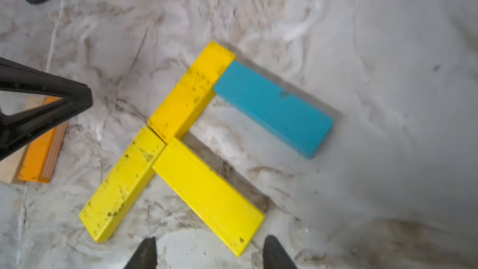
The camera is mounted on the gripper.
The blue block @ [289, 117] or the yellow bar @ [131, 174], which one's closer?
The blue block sits closer.
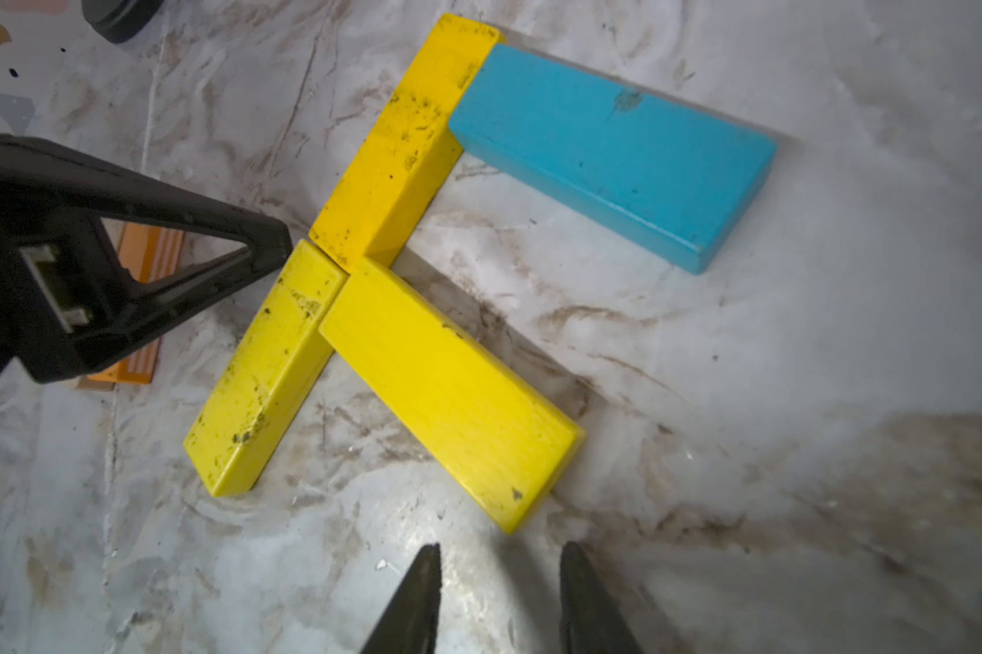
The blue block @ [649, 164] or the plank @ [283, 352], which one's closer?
The blue block sits closer.
